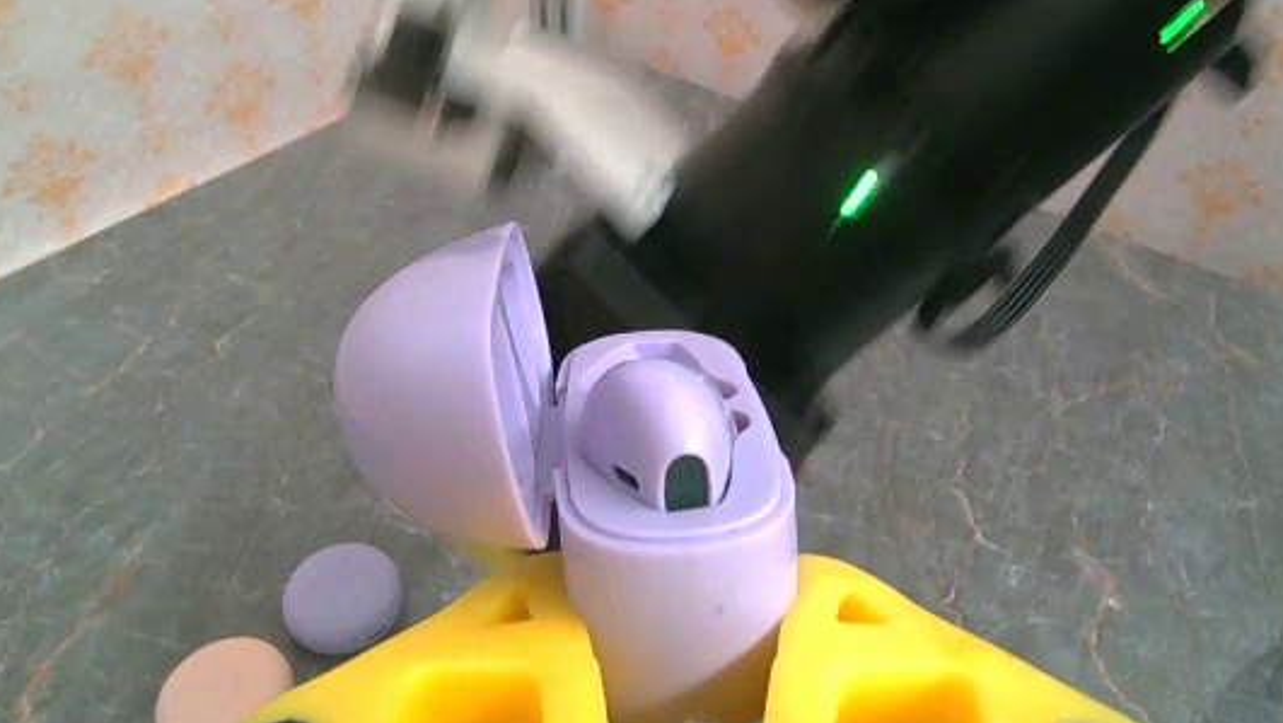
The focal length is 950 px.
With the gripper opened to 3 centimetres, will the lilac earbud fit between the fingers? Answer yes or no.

Yes.

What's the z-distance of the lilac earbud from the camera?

7.5 centimetres.

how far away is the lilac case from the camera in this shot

I'd say 7.0 centimetres.

